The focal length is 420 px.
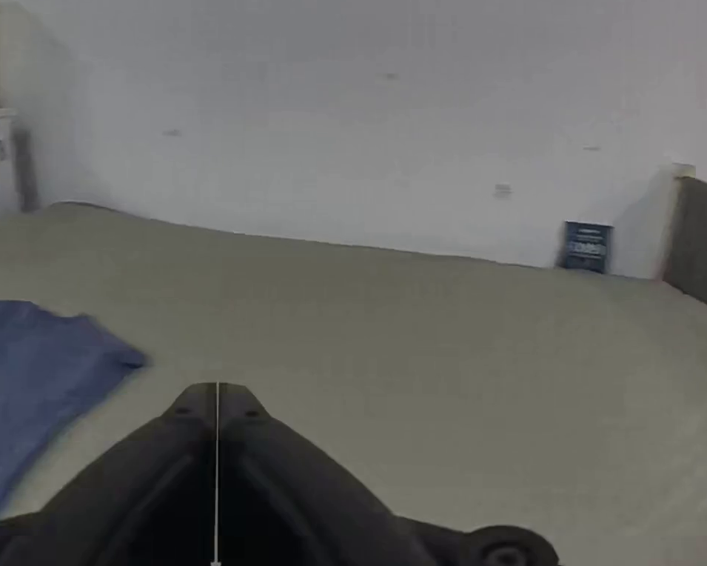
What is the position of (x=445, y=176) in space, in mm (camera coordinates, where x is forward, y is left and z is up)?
(1144, -263, 280)

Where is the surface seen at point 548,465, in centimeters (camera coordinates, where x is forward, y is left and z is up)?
(50.7, -26.8, -24.2)

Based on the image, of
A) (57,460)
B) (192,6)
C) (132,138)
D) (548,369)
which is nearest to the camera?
(57,460)

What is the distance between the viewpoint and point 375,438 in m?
0.53

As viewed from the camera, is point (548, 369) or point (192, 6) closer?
point (548, 369)

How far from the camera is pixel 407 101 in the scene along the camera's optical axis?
1065mm

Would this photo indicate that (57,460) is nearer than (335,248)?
Yes

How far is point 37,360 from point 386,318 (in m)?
0.61

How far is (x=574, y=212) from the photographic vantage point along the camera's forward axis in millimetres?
1170

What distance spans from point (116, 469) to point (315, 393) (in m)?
0.54

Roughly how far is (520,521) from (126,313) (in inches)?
26.99

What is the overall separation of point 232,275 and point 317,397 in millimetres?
413

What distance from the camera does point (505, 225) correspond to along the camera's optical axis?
3.914 feet

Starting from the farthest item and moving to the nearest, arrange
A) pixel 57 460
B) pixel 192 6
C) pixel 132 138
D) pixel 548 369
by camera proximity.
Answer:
1. pixel 132 138
2. pixel 192 6
3. pixel 548 369
4. pixel 57 460

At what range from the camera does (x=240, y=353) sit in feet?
2.11

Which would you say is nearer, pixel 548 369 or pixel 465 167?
pixel 548 369

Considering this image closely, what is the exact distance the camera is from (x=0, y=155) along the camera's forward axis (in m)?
0.97

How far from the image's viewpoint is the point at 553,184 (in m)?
1.14

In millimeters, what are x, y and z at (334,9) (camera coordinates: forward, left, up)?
(966, 9, 716)

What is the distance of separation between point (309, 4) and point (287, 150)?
1.365 ft

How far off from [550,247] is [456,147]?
0.42 metres

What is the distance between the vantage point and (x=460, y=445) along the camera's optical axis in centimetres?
53.4

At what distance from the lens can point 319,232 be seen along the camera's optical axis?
1.22 m
